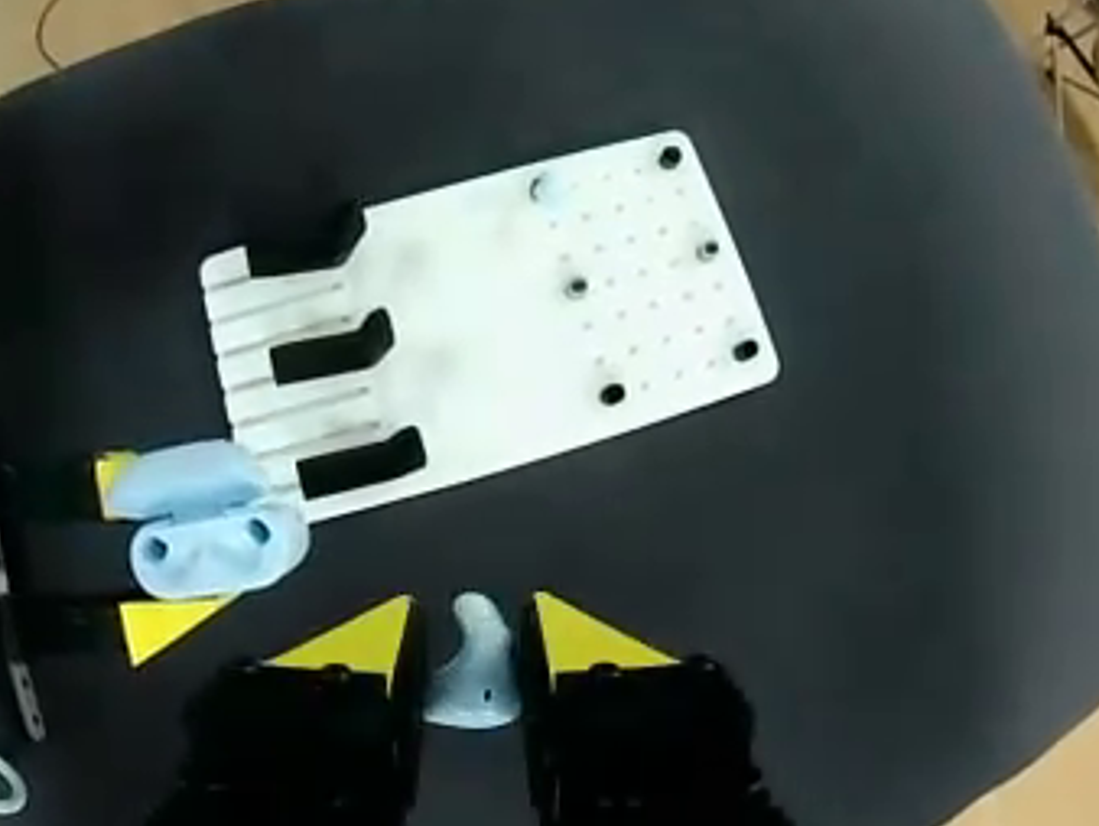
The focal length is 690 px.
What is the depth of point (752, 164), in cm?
39.5
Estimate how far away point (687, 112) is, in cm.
40.1
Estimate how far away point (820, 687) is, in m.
0.334
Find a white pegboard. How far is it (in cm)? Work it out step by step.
Pixel: (554, 287)
Edge pixels: (443, 189), (525, 463)
Apparent span = sqrt((525 - 443)^2 + (463 - 189)^2) = 286 px
Physical span: about 15.7 cm
Depth = focal length * physical span / apparent span = 690 * 15.7 / 286 = 37.9 cm
